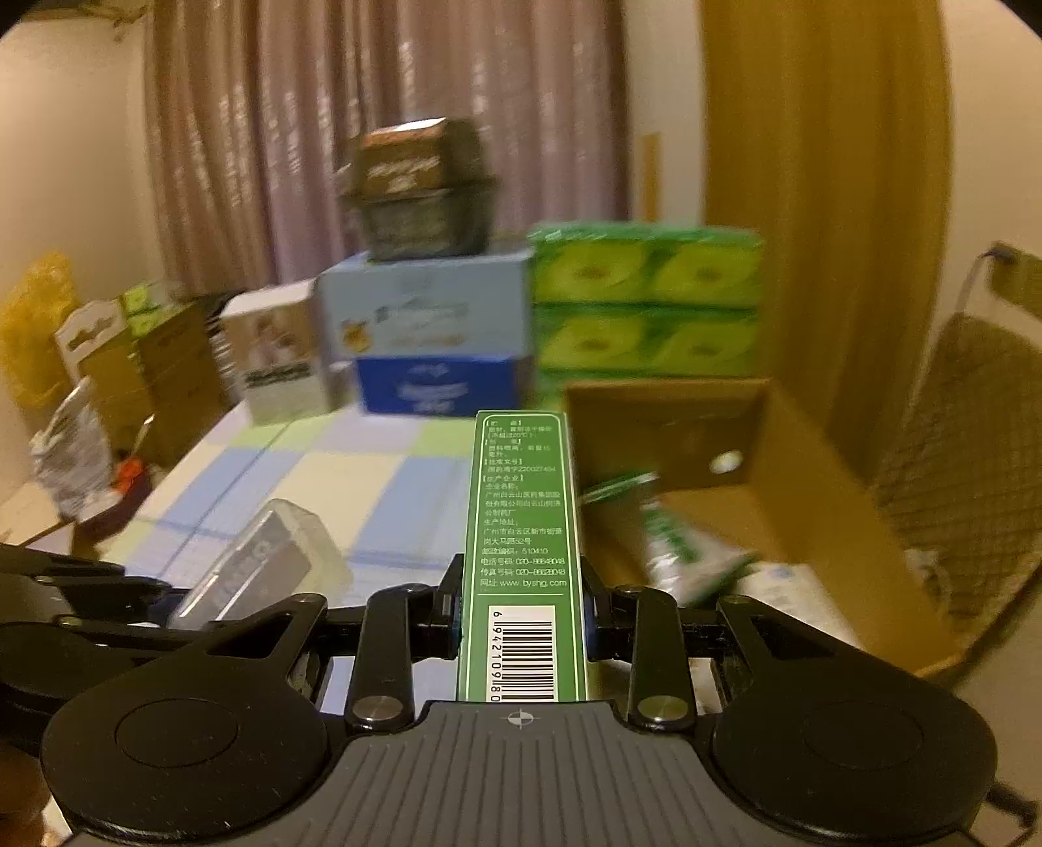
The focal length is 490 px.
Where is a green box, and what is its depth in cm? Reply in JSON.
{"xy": [522, 648], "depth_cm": 9.8}
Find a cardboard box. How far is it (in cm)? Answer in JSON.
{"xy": [468, 304], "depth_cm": 56.7}
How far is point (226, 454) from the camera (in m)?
0.608
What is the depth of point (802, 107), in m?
0.511
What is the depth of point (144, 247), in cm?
145.6
